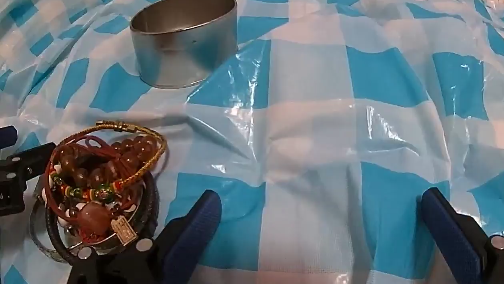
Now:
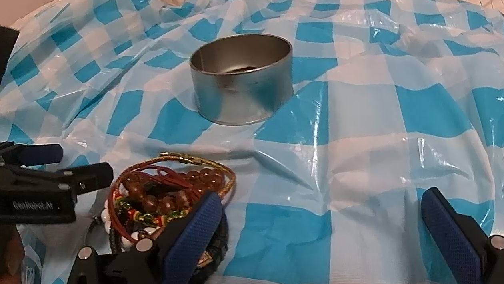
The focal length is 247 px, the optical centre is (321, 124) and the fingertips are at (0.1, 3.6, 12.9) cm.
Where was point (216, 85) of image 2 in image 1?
[154, 46]
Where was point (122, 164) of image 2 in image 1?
[63, 137]
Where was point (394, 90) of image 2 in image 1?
[344, 51]
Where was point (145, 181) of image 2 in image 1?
[78, 153]
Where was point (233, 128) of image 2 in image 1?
[170, 92]
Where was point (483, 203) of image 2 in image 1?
[438, 183]
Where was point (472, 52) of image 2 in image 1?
[436, 16]
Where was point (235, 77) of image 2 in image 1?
[172, 36]
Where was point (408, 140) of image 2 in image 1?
[355, 107]
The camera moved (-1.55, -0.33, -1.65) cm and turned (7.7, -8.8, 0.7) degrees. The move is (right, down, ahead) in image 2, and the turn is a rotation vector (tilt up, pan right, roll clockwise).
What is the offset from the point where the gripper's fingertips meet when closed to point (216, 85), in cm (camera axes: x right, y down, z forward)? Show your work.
Same point in image 1: (154, 46)
Lens distortion: too large to triangulate
Depth by eye ~ 18.4 cm
Right of the camera ~ -8.4 cm
Down from the camera ~ -3.1 cm
From the fingertips = (right, down, depth) - fingertips = (-8.4, -3.1, 18.4) - (0.1, 3.6, 12.9) = (-8.5, -6.7, 5.5) cm
Would the fingertips close on that exact spot? no
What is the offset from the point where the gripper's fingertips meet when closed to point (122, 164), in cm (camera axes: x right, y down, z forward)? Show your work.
Same point in image 1: (63, 137)
Lens distortion: too large to triangulate
Depth by eye ~ 17.0 cm
Right of the camera ~ -18.3 cm
Down from the camera ~ 3.7 cm
From the fingertips = (right, down, depth) - fingertips = (-18.3, 3.7, 17.0) - (0.1, 3.6, 12.9) = (-18.4, 0.1, 4.1) cm
Would the fingertips close on that exact spot? no
